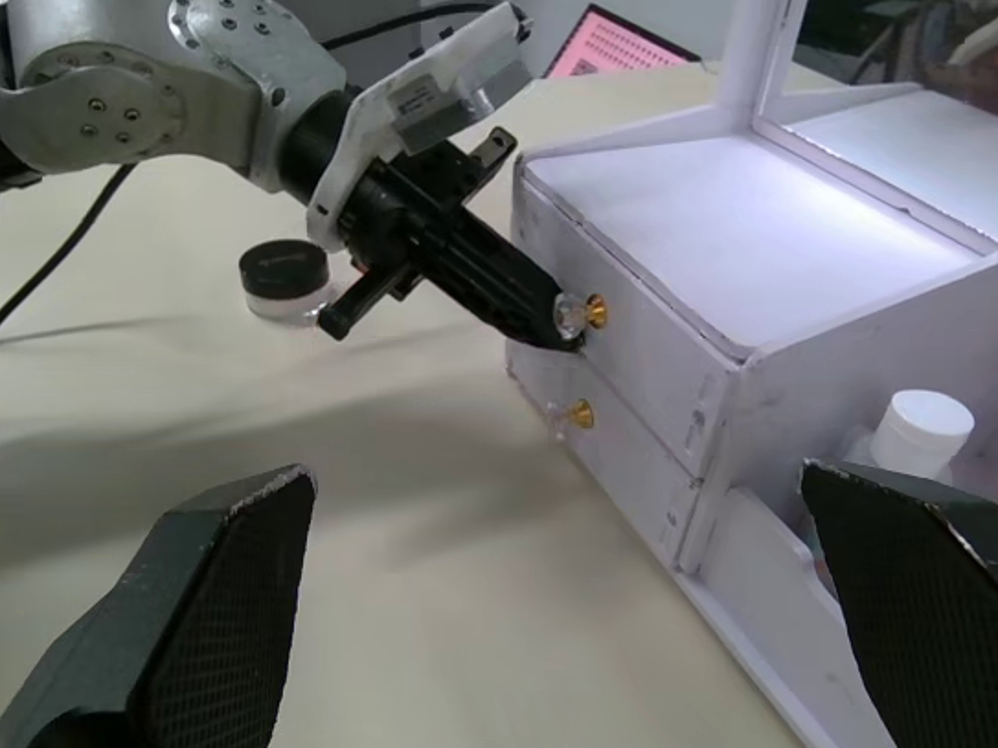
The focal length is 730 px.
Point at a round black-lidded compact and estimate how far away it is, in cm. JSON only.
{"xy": [282, 280], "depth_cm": 41.7}
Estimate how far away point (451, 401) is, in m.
0.378
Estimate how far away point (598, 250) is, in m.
0.279
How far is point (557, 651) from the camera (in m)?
0.274
